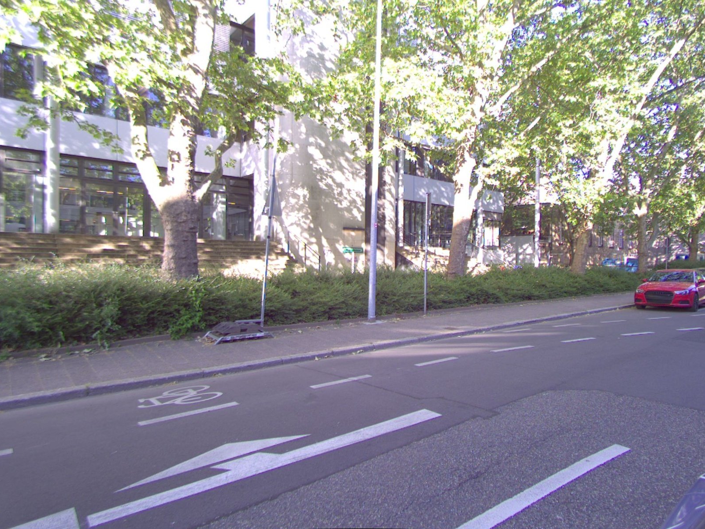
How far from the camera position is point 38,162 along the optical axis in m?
17.5

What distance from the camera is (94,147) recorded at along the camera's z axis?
18.2 m

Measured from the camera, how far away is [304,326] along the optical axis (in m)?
9.46

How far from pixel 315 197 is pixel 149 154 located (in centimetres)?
1072

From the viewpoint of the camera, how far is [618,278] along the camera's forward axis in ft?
70.4

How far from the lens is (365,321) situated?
1052 centimetres

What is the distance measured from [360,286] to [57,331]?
22.4ft

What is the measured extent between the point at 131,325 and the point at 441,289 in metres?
8.33

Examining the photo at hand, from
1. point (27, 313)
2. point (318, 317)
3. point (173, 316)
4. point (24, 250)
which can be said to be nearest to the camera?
point (27, 313)

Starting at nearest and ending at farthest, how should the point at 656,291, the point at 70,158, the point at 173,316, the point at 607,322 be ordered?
the point at 173,316 < the point at 607,322 < the point at 656,291 < the point at 70,158

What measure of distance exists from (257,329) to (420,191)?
78.5 feet

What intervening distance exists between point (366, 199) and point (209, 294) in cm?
1367

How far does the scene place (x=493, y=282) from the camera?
623 inches

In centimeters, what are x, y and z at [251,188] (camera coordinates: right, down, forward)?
(-524, -381, 2282)

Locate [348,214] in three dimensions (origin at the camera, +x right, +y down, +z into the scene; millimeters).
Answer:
(-166, -2230, 20431)

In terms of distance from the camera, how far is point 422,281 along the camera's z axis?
13.0 m

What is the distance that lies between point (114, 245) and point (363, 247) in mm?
10582

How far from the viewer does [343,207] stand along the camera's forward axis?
20266 millimetres

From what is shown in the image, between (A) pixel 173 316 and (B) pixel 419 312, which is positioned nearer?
(A) pixel 173 316

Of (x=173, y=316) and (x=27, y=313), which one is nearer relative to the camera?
(x=27, y=313)

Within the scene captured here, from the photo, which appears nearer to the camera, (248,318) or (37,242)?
(248,318)

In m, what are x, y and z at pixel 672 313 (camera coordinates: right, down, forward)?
(9.80, 1.45, 13.20)

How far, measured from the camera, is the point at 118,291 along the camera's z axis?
7.38m
